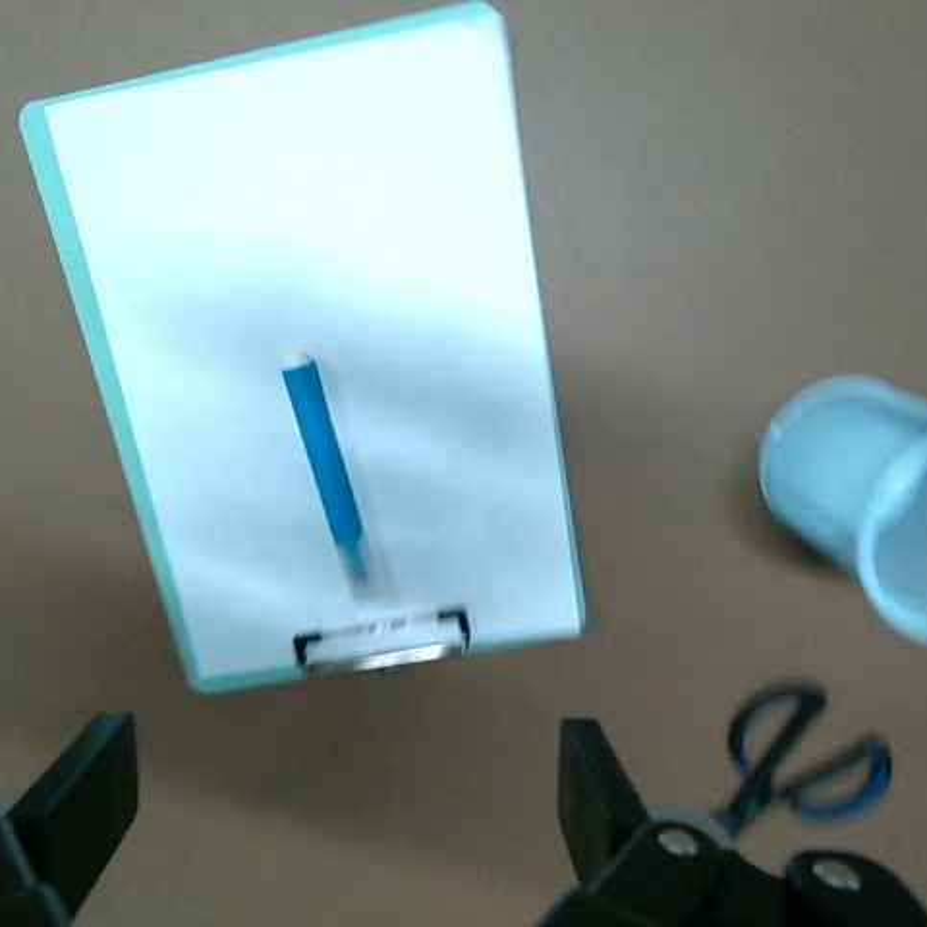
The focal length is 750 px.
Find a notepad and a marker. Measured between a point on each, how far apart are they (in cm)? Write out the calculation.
Notepad: at (311, 197), depth: about 34.9 cm
Marker: at (304, 381), depth: about 35.9 cm
Difference in the image plane: about 8.5 cm
Depth difference = 35.9 - 34.9 = 1.0 cm
Total distance = sqrt(difference in the image plane^2 + depth difference^2) = sqrt(8.5^2 + 1.0^2) = 8.6 cm
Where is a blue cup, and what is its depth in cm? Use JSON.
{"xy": [891, 481], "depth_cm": 27.8}
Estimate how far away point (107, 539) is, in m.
0.398
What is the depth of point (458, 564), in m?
0.395
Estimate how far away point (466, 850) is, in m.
0.446
